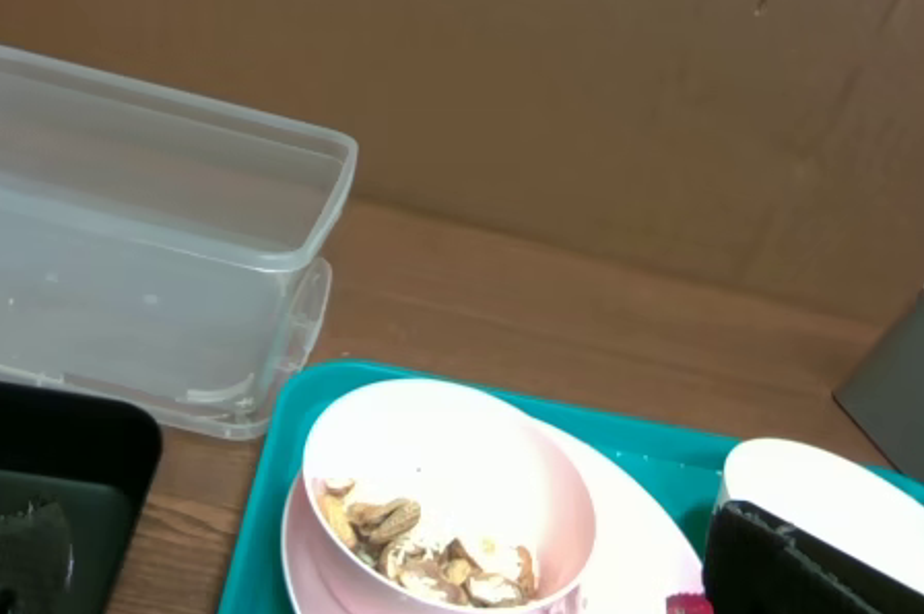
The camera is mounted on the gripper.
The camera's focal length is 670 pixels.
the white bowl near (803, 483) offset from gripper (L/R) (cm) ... right by 22
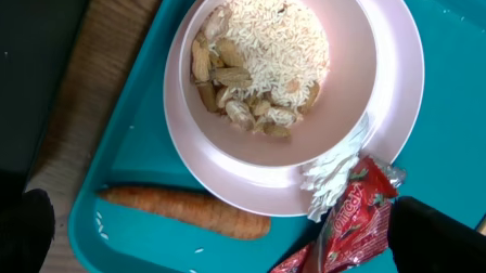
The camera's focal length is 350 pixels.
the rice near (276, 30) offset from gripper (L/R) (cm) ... right by 4
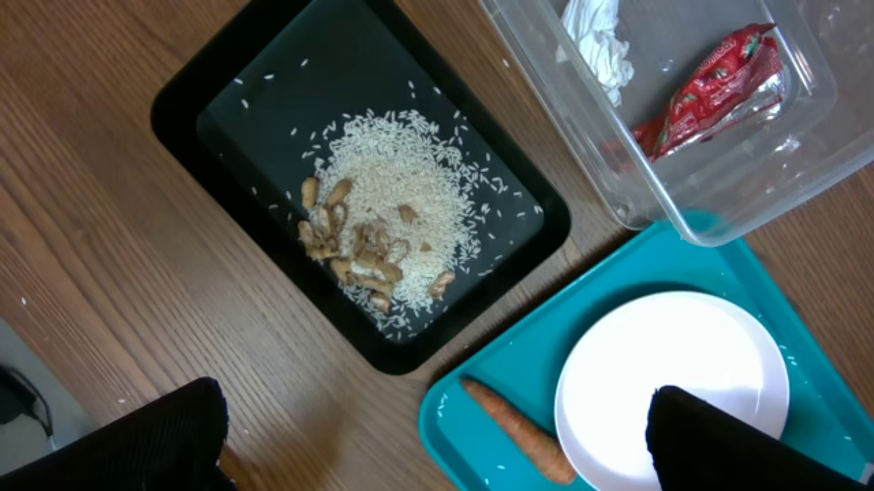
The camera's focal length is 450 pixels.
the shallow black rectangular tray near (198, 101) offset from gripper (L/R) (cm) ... left by 18
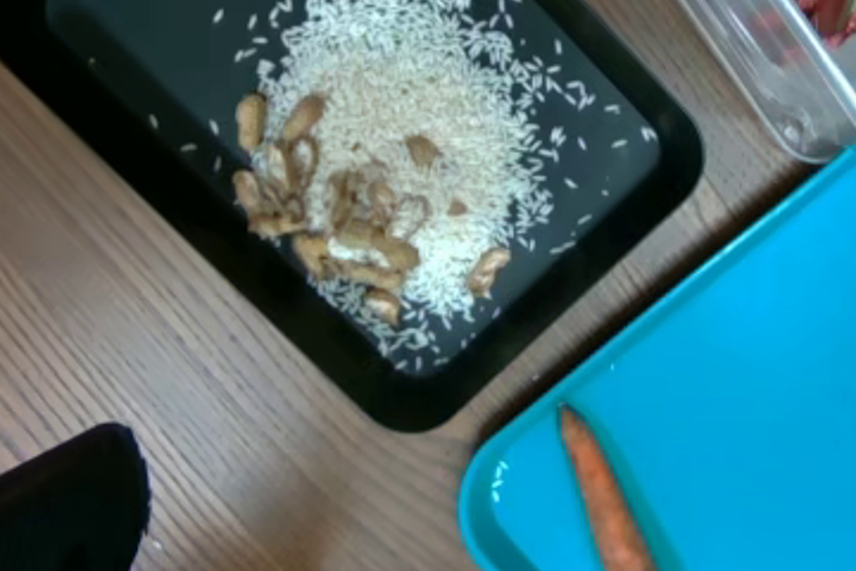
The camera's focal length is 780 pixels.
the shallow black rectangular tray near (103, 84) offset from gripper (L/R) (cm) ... left by 19
